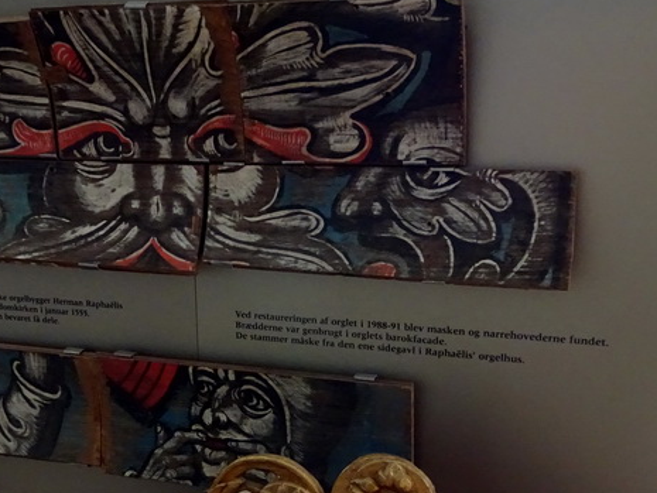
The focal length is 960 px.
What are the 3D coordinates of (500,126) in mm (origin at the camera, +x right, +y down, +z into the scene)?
(226, -156, 1325)

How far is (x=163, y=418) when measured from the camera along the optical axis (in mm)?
1525

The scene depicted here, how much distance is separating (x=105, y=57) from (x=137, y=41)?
6 centimetres

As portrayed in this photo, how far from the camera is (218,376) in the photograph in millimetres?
1477

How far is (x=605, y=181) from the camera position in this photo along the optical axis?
1297 mm

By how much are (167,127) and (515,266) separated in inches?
21.8

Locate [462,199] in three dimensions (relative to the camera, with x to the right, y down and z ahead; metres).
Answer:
(0.18, -0.06, 1.33)

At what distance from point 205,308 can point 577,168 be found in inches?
23.4

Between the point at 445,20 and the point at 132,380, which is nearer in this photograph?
the point at 445,20

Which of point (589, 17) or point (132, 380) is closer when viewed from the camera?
point (589, 17)

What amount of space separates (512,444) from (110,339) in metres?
0.67

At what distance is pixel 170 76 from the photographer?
1440 mm

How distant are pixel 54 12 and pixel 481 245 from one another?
2.35 ft

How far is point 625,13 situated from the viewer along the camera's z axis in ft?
4.14

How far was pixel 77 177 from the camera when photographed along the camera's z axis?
155cm

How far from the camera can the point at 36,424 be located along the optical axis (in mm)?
1602

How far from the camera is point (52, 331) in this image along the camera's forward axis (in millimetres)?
1620

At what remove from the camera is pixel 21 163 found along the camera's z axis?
1.58 meters

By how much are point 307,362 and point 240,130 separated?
0.36 metres

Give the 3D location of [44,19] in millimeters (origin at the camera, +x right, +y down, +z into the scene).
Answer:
(-429, -340, 1465)
